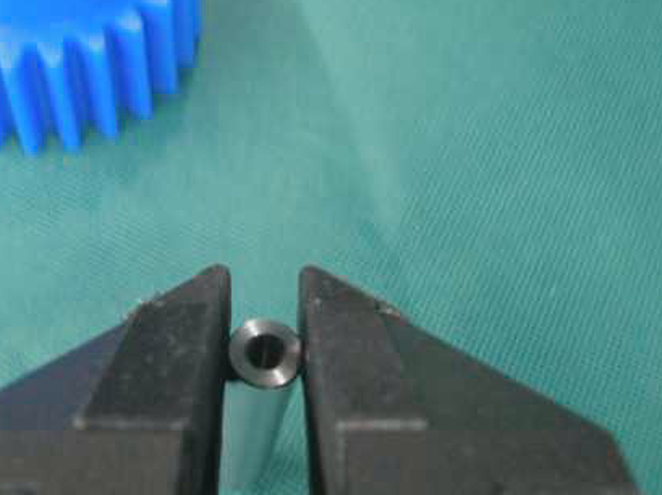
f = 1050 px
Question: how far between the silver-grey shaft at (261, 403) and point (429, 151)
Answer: 11.8 cm.

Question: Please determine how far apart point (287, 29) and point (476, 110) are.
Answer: 5.2 cm.

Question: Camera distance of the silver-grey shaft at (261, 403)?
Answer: 14.6 cm.

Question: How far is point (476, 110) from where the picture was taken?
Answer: 25.8 cm.

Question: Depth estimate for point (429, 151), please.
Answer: 25.0 cm.

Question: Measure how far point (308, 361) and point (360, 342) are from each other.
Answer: 2.0 cm.

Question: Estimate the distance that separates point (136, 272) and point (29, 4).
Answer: 6.1 cm.

